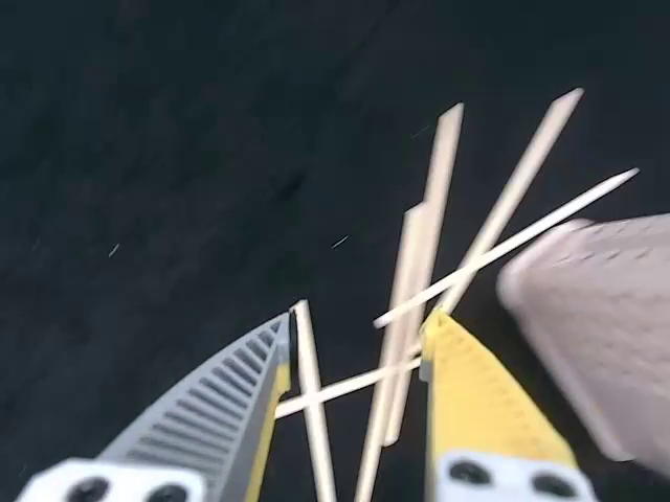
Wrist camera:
distance from camera to the basket at pixel (597, 314):
22.8cm
farther one between the spot at (535, 366) and the spot at (521, 419):
the spot at (535, 366)
depth reading for the spot at (553, 477):
7.5cm
depth of the spot at (321, 309):
25.7cm
the spot at (481, 471) range from camera:
7.6cm
the basket at pixel (597, 314) / the spot at (128, 61) distance:
26.4cm
camera-to-spot at (120, 332) distance:
23.6cm
depth of the spot at (128, 61):
24.4cm
